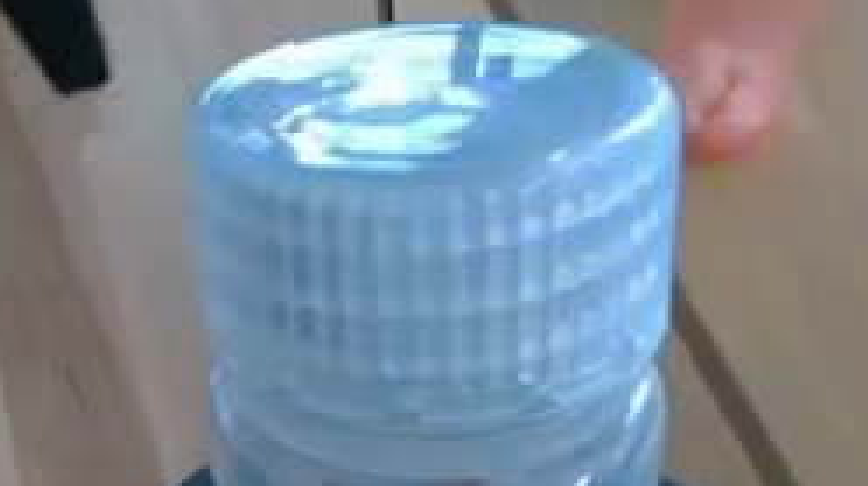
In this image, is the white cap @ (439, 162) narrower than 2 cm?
No

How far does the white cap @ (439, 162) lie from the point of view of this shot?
2.9 in

